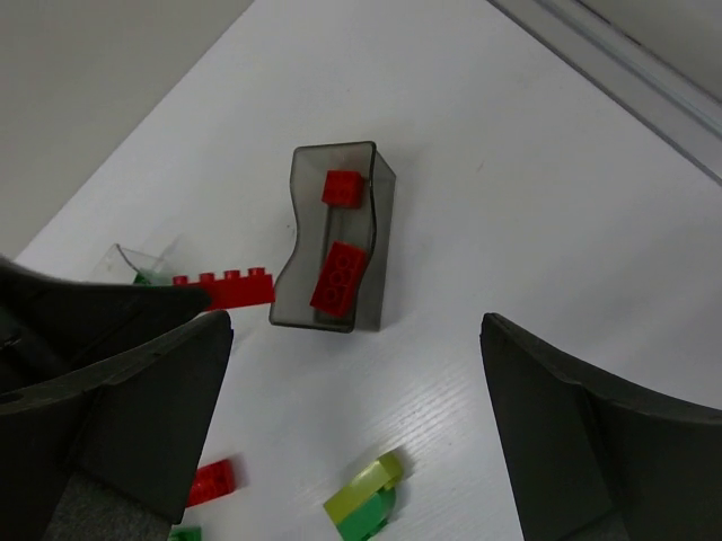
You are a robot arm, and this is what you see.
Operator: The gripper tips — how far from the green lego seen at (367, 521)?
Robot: approximately 264 mm
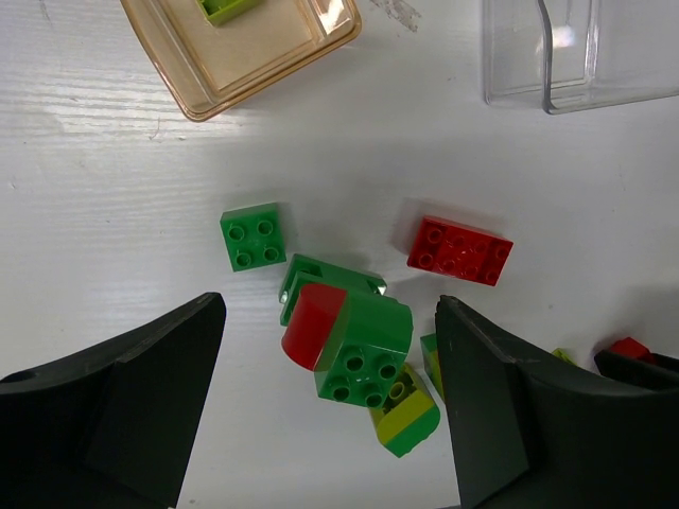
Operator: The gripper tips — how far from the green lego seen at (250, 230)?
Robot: approximately 100 mm
